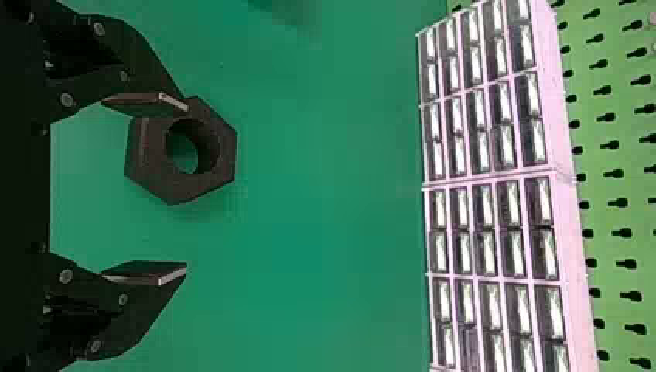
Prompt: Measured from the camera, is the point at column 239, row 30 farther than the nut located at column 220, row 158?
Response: yes

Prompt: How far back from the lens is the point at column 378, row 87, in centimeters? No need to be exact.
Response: It's 59 cm away.

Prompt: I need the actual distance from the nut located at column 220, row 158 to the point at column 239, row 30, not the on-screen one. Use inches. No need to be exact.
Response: roughly 7 in

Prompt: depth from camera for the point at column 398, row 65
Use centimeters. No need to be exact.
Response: The camera is 64 cm from the point at column 398, row 65.

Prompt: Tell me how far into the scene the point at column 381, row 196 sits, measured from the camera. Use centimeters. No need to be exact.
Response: 56 cm, roughly.

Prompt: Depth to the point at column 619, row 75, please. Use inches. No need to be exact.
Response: Around 22 in.

